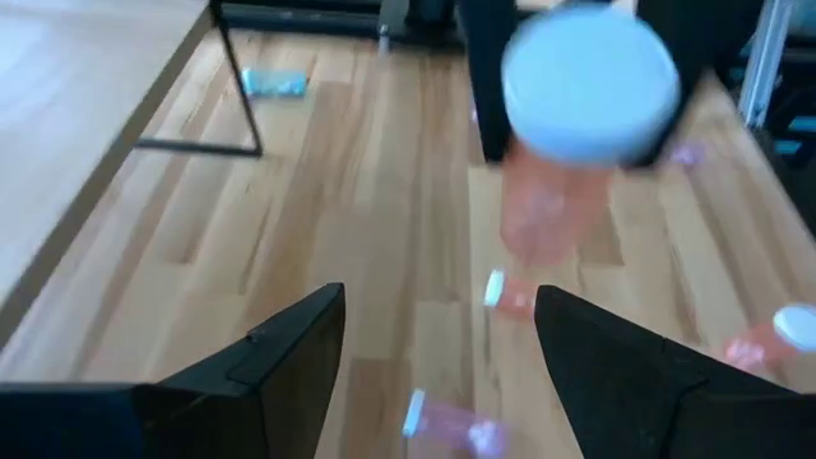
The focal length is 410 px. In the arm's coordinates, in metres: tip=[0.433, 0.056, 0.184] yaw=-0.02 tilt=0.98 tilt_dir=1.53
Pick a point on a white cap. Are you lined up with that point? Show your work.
White cap: pixel (794, 318)
Spot straight below the gripper: (417, 440)
Error right in the image ≈ 0.240 m
Error up in the image ≈ 0.062 m
Image right, in the arm's axes = (cos(yaw), sin(yaw)) = (cos(-0.02), sin(-0.02)) = (1.000, -0.020)
Image up, in the arm's axes = (-sin(yaw), cos(yaw)) = (0.020, 1.000)
Move = error right × image right + error up × image up = 0.240 × (1.000, -0.020) + 0.062 × (0.020, 1.000) = (0.241, 0.057) m
Target = tip + move = (0.433, 0.056) + (0.241, 0.057) = (0.674, 0.113) m
Length of the move = √(0.241² + 0.057²) = 0.248 m
Lined up (within 0.02 m)? 0.248 ≥ 0.02, so no
